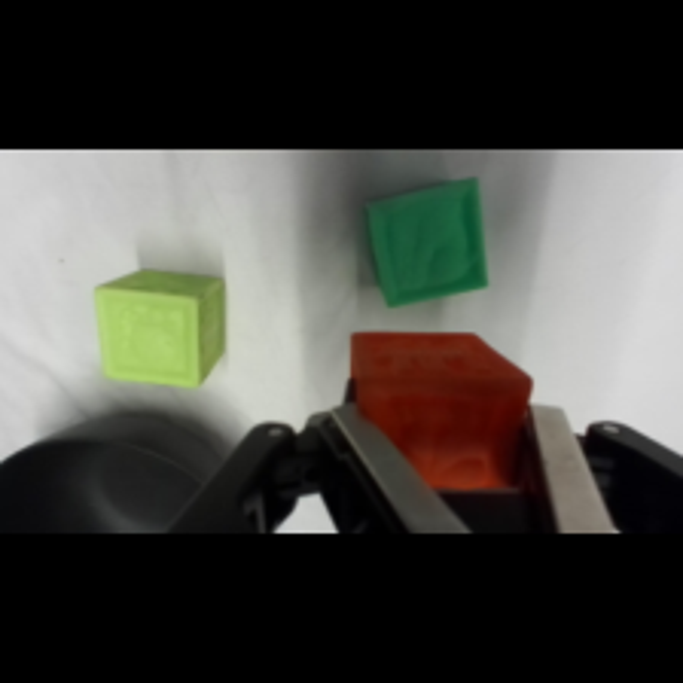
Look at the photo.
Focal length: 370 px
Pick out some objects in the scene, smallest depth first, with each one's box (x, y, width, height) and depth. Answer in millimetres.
- green block: [366, 180, 122, 128]; 185 mm
- lime green block: [95, 271, 131, 116]; 205 mm

